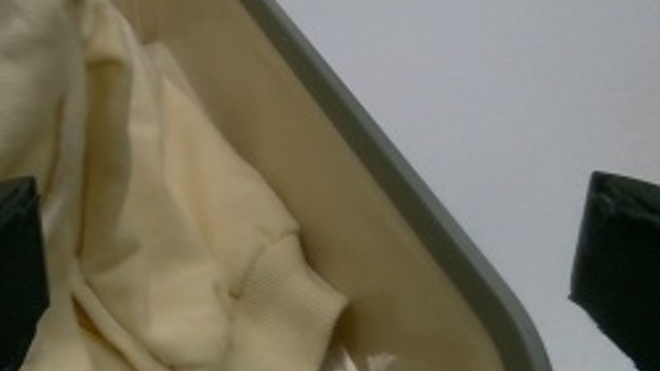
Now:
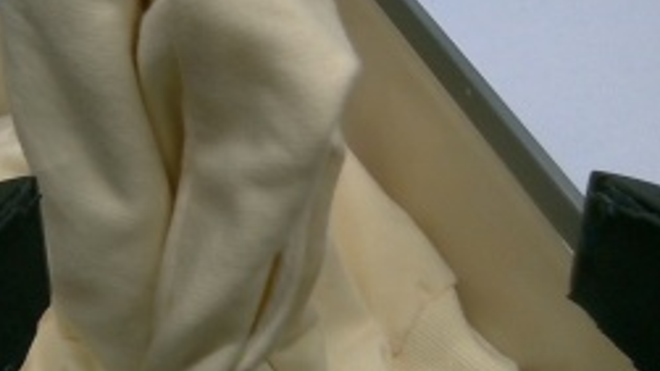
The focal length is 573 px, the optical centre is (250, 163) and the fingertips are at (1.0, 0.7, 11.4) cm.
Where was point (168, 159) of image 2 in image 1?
out of view
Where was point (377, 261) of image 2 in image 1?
[220, 210]
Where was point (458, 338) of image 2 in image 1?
[291, 274]
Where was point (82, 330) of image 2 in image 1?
out of view
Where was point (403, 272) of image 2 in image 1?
[244, 218]
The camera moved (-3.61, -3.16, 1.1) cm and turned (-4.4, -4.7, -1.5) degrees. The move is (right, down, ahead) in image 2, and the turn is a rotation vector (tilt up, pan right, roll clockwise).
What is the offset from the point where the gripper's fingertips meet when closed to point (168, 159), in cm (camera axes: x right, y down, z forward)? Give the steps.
Match in image 1: out of view, so can't triangulate
Estimated depth ≈ 11.2 cm
Right of the camera = (x − centre x) × depth / focal length = (168 − 250) × 11.2 / 573 = -1.6 cm
Down from the camera = (y − centre y) × depth / focal length = (159 − 163) × 11.2 / 573 = -0.1 cm
From the fingertips = (right, down, depth) − fingertips = (-1.6, -0.1, 11.2) − (1.0, 0.7, 11.4) = (-2.6, -0.8, -0.2) cm
Would closing now pinch that exact spot? maybe
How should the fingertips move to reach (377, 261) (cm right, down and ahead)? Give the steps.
Match in image 1: (220, 210)
Lens distortion: small
Corrected for the turn = (220, 210) rotated by (4.4, 4.7, 1.5) degrees = (266, 166)
Disparity in x = 266 − 377 = -111 px
Pixels from centre = 266 − 250 = 16 px
Depth = (focal length × move right − pixels from centre × move ahead) / disparity = (573 × (-3.61) − 16 × 1.1) / (-111) = (-2068.53 − 17.6) / (-111) = -2086.13 / (-111) = 18.8 cm
Right of the camera = (x − centre x) × depth / focal length = (377 − 250) × 18.8 / 573 = 4.2 cm
Down from the camera = (y − centre y) × depth / focal length = (261 − 163) × 18.8 / 573 = 3.2 cm
From the fingertips = (right, down, depth) − fingertips = (4.2, 3.2, 18.8) − (1.0, 0.7, 11.4) = (3.2, 2.5, 7.4) cm
Would closing now pinch that exact spot? no
